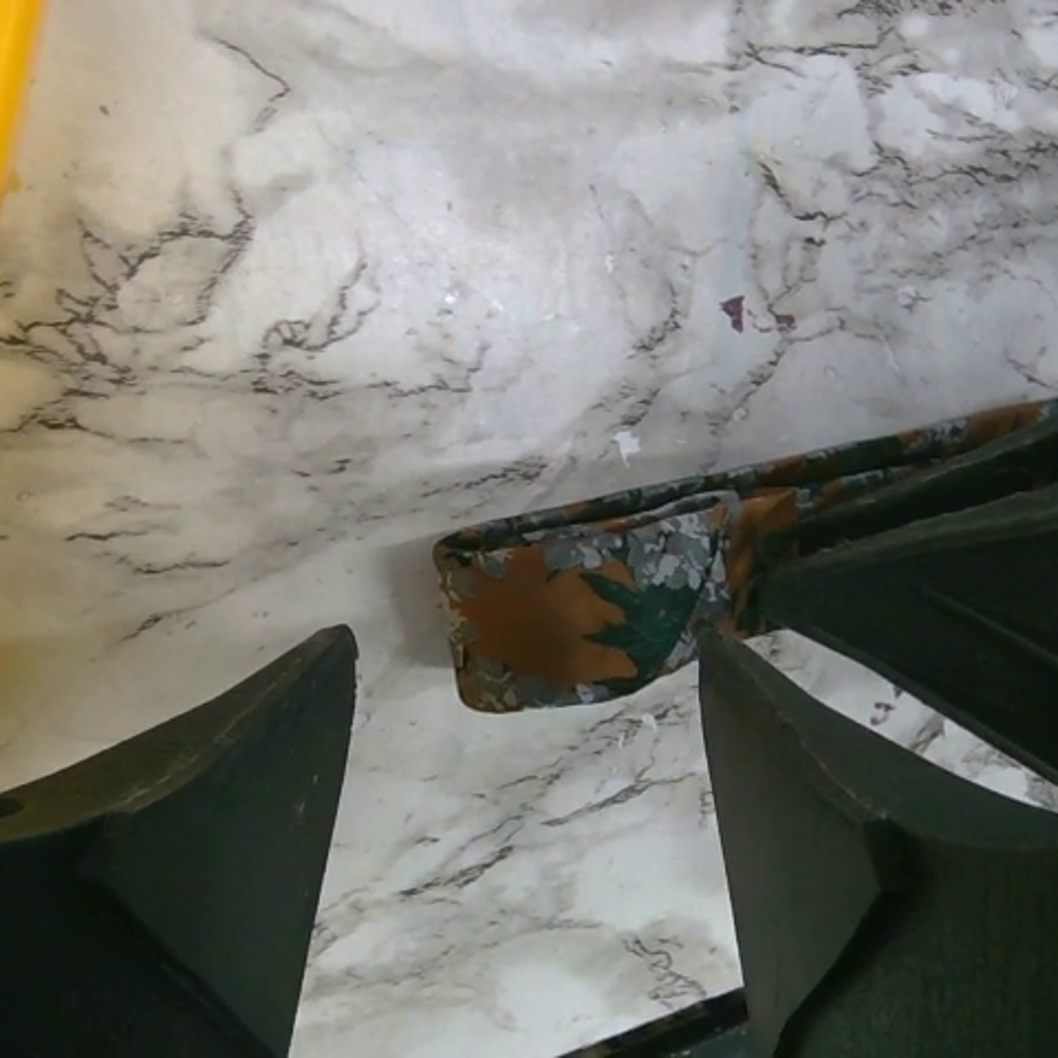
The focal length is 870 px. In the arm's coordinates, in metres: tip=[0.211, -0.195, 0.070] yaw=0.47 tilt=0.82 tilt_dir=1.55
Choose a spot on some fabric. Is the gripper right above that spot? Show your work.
Fabric: pixel (585, 600)
Spot straight below the gripper: (455, 603)
Gap right in the image ≈ 0.023 m
Gap up in the image ≈ 0.002 m
Image right, in the arm's axes = (cos(yaw), sin(yaw)) = (cos(0.47), sin(0.47)) = (0.892, 0.453)
Image up, in the arm's axes = (-sin(yaw), cos(yaw)) = (-0.453, 0.892)
Move = gap right · image right + gap up · image up = 0.023 · (0.892, 0.453) + 0.002 · (-0.453, 0.892) = (0.020, 0.012) m
Target = tip + move = (0.211, -0.195) + (0.020, 0.012) = (0.231, -0.183) m
Length of the move = √(0.020² + 0.012²) = 0.023 m
Lined up (within 0.02 m)? 0.023 ≥ 0.02, so no
